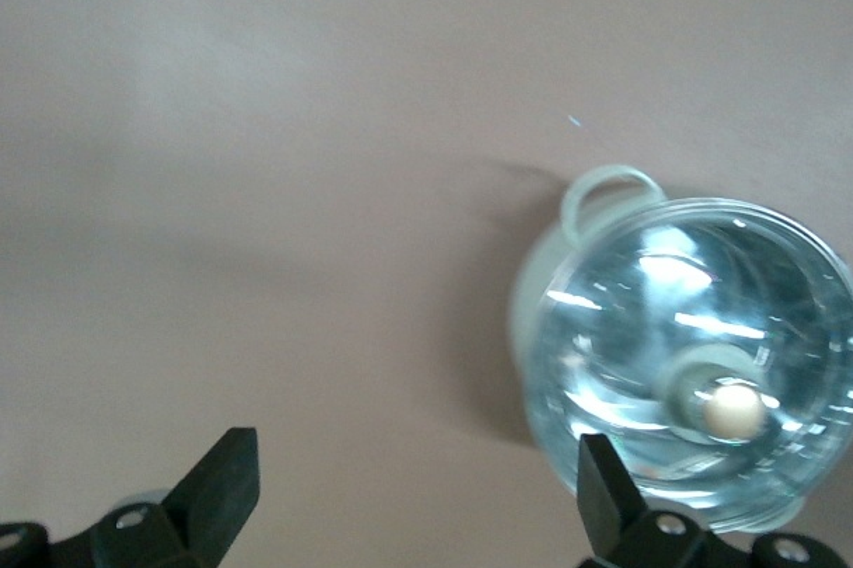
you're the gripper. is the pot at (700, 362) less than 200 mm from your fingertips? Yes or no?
No.
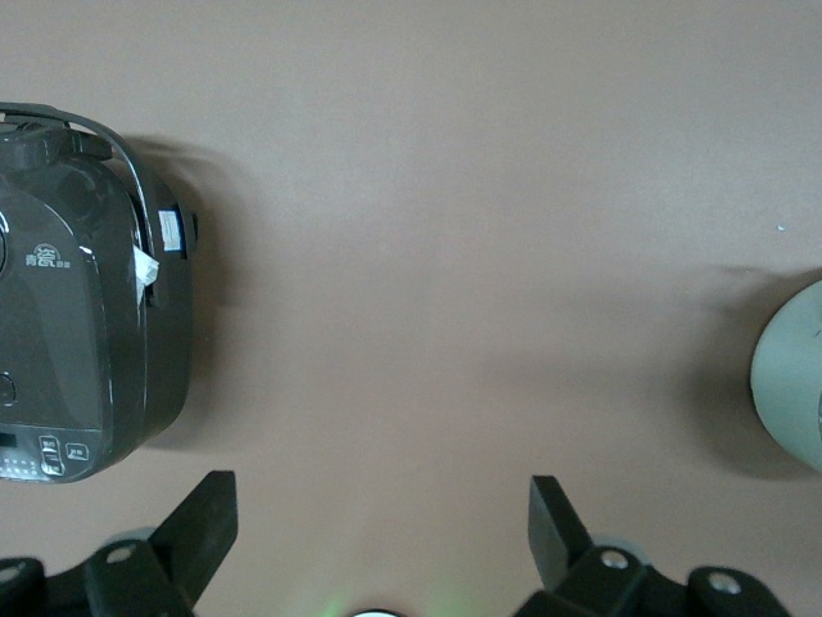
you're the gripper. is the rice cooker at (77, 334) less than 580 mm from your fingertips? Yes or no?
Yes.
